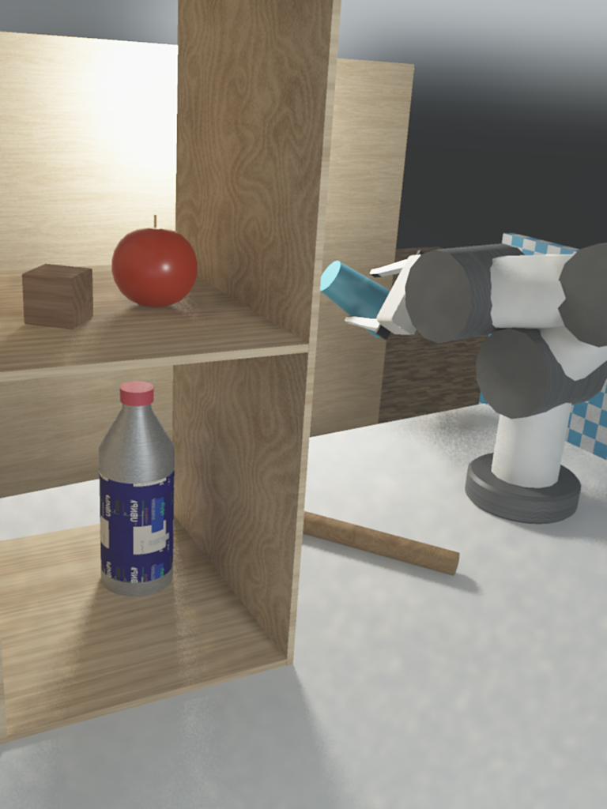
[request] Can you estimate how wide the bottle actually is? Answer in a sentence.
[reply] That'd be about 6.7 centimetres.
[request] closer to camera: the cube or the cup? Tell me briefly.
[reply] Going with the cube.
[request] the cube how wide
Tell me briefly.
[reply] Approximately 5.2 centimetres.
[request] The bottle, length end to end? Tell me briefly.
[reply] Around 20.3 centimetres, longest side.
